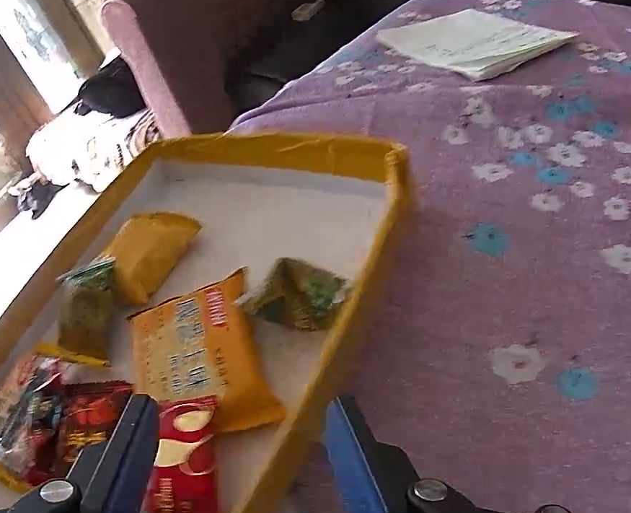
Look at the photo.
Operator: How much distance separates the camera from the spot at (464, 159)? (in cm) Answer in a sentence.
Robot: The depth of the spot at (464, 159) is 30.8cm.
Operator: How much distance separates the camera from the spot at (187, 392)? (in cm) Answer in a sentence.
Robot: The depth of the spot at (187, 392) is 20.4cm.
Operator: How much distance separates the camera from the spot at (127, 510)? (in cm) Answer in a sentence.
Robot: The depth of the spot at (127, 510) is 7.2cm.
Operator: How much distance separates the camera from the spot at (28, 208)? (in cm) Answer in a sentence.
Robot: The depth of the spot at (28, 208) is 246.9cm.
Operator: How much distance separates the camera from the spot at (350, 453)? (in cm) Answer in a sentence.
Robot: The depth of the spot at (350, 453) is 9.5cm.
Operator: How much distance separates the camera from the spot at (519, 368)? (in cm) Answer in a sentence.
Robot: The depth of the spot at (519, 368) is 19.2cm.
